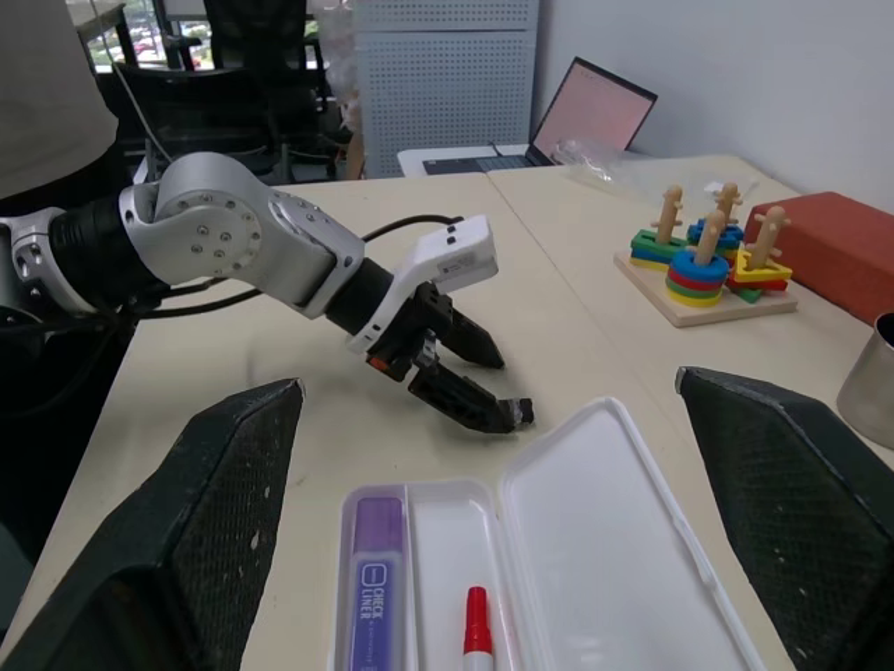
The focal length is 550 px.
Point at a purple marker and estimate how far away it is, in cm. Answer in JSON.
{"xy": [377, 559], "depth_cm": 29.6}
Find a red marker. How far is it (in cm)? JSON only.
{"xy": [479, 643], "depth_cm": 25.6}
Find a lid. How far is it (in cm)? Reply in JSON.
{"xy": [597, 488], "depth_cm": 26.5}
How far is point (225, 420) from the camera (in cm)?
7.5
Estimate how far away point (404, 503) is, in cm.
33.7
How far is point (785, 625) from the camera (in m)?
0.072
